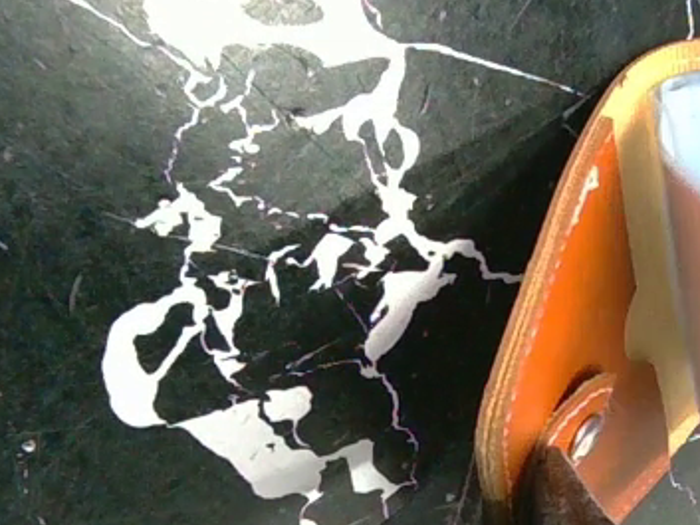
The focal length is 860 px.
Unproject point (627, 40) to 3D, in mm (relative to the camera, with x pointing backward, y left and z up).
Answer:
(-133, -44, 35)

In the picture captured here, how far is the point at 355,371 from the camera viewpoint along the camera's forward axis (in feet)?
0.459

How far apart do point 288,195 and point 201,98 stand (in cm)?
1.8

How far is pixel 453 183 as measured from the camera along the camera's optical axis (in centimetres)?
13.1

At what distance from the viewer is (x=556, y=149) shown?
13.7 centimetres

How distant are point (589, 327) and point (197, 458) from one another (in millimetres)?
66

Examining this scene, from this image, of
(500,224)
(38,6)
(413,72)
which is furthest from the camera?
(500,224)

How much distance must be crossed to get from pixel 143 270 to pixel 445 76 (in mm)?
48

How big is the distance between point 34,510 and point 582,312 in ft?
0.277

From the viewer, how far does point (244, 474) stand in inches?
5.47

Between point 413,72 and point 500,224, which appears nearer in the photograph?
point 413,72

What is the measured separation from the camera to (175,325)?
0.121 meters

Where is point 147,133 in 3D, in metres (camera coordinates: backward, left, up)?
(-0.107, 0.022, 0.014)

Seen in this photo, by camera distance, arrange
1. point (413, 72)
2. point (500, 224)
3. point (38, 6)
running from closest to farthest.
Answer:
point (38, 6)
point (413, 72)
point (500, 224)

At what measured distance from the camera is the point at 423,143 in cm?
12.5

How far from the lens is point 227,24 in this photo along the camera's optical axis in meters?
0.105

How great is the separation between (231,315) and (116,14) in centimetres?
4.2

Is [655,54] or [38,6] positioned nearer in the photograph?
[38,6]

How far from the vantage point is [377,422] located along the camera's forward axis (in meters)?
0.147

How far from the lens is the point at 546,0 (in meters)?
0.123

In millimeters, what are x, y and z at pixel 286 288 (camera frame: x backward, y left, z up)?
(-126, 8, -4)
